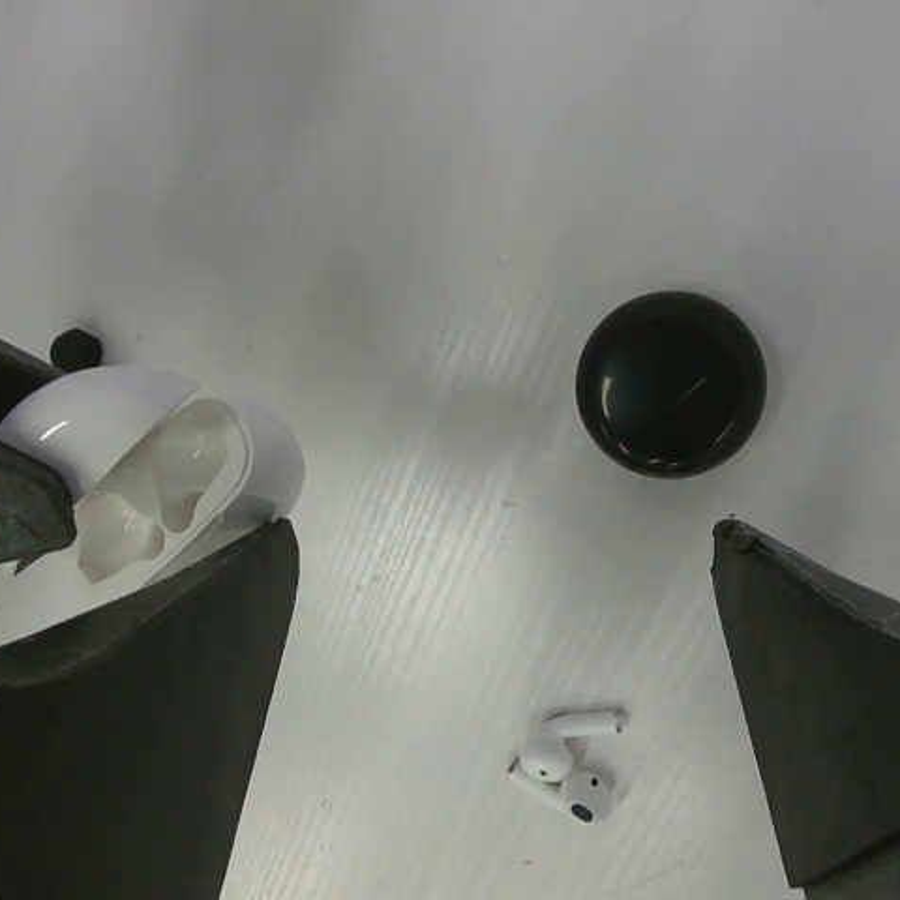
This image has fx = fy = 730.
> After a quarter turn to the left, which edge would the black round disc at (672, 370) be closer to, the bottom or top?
Top
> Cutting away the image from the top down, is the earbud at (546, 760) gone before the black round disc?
No
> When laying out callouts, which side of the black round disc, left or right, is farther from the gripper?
Right
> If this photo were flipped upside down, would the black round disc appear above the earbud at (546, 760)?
No
